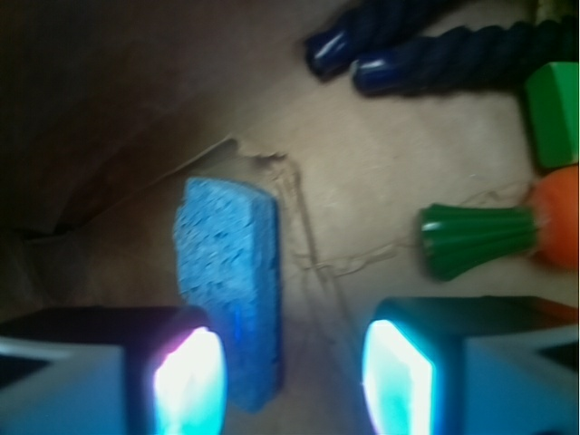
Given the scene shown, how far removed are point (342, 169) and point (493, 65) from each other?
0.180ft

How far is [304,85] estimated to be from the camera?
108mm

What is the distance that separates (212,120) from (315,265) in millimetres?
66

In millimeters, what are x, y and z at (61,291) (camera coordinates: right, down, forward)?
(-94, 30, 125)

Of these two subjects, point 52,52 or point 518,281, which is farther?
point 518,281

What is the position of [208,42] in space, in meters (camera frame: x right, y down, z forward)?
(-0.022, -0.059, 0.096)

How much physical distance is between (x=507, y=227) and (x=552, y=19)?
74 millimetres

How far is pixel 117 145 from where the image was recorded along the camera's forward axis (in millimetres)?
111

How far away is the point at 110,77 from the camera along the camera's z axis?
8.8 cm

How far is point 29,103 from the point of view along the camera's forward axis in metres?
0.08

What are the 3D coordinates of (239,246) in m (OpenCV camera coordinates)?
(-0.010, 0.007, 0.084)

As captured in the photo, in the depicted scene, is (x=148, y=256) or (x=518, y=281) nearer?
(x=518, y=281)

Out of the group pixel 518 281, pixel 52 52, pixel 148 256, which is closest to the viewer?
pixel 52 52

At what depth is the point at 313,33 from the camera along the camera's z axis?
0.10 m

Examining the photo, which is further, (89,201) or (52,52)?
(89,201)

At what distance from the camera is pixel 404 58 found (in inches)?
3.53

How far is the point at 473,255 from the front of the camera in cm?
8.3

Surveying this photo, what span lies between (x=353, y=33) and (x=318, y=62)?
1.4 cm

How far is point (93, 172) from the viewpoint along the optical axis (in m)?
0.11

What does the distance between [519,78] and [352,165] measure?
5.8 cm

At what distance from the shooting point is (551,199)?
74 mm

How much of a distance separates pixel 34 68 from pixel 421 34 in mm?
118

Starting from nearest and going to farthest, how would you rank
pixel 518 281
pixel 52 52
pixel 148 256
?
pixel 52 52 < pixel 518 281 < pixel 148 256
